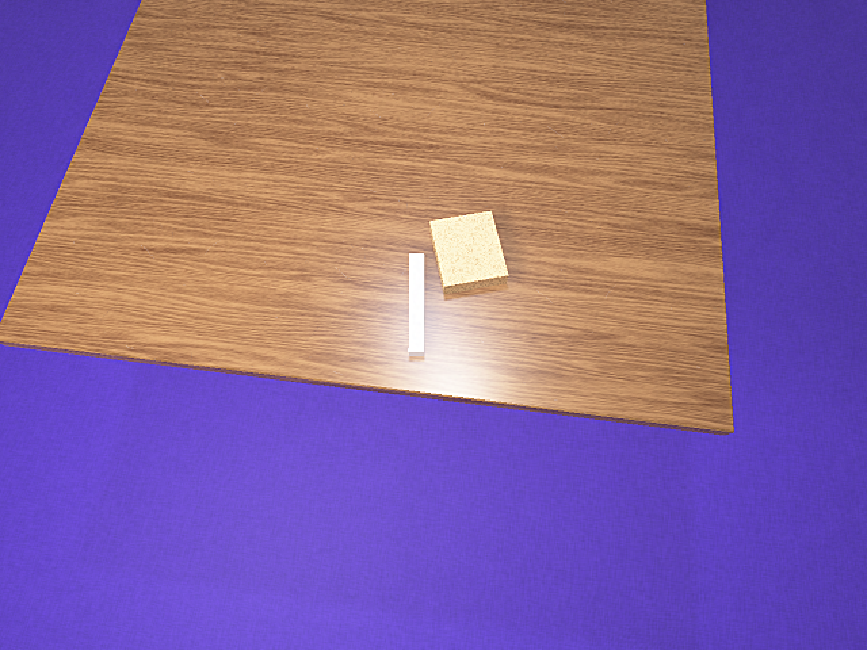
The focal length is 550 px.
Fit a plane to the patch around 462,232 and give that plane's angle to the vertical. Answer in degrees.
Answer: 90
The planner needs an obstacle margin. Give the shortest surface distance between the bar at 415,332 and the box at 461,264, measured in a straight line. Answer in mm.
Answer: 18
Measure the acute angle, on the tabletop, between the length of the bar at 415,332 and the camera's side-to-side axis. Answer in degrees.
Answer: 90
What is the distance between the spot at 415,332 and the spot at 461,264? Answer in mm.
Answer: 123
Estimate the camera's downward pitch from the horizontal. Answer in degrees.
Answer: 69
